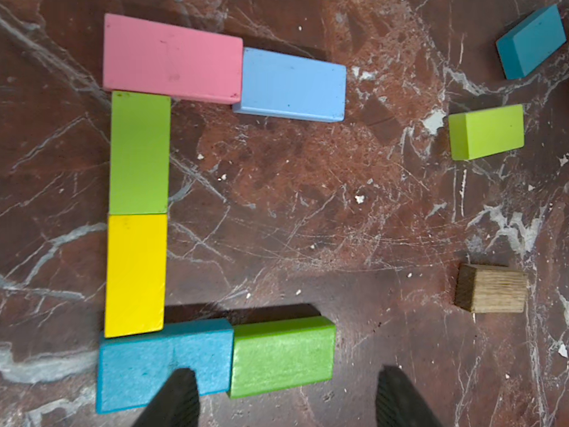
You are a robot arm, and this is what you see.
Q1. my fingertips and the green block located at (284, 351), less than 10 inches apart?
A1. Yes.

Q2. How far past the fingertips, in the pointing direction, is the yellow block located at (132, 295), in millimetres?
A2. It's 64 millimetres.

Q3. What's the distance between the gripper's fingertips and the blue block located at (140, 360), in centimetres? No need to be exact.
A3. Looks like 10 centimetres.

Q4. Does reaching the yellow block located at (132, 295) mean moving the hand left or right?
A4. Going by the photo, left.

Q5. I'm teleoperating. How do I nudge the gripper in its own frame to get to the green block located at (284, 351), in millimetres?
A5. Move the gripper 2 millimetres left, 80 millimetres down and 76 millimetres forward.

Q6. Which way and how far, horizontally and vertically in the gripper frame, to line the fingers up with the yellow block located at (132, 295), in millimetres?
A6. Go 69 millimetres left and 32 millimetres down.

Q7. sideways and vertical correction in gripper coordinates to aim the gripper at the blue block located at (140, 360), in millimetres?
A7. The sideways and vertical offset from the gripper's axis to the blue block located at (140, 360) is 66 millimetres left and 57 millimetres down.

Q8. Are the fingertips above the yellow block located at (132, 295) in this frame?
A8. No.

